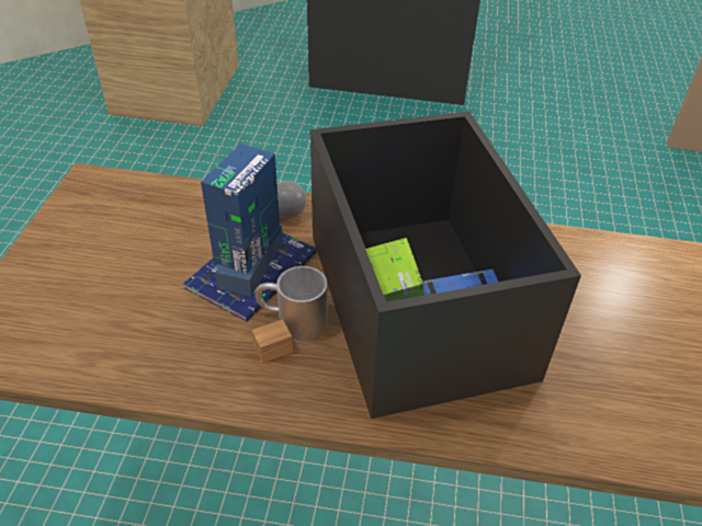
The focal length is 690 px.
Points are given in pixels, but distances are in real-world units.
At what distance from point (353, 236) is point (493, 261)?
0.954 ft

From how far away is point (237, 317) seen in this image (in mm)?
1073

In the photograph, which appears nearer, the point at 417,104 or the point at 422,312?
the point at 422,312

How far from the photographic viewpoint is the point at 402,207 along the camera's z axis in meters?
1.195

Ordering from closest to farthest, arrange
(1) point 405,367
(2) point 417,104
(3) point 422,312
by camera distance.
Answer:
(3) point 422,312 → (1) point 405,367 → (2) point 417,104

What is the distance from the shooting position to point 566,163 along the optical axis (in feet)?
8.388

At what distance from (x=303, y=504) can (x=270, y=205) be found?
2.705ft

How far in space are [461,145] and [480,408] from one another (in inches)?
16.89

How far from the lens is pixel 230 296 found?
1.088m

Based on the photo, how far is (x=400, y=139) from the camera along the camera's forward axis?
1.093 m

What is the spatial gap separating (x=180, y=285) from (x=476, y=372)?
493mm

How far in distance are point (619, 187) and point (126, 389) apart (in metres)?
2.009

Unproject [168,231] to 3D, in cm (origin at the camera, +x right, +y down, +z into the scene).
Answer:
(-31.5, -5.4, 120.9)

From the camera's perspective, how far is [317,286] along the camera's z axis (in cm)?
105.0

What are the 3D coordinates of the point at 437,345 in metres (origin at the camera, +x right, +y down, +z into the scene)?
(0.108, 0.104, 0.867)

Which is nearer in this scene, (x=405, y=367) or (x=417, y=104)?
(x=405, y=367)

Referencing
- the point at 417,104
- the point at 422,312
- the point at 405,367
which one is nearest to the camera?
the point at 422,312

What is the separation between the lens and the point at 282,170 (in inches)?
97.80

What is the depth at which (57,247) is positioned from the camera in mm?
1176

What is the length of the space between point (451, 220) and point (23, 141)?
194.8 cm

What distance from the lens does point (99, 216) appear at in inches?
48.57

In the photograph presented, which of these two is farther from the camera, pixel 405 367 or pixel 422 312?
pixel 405 367

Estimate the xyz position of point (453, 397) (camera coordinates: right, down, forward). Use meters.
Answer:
(0.143, 0.188, 0.962)
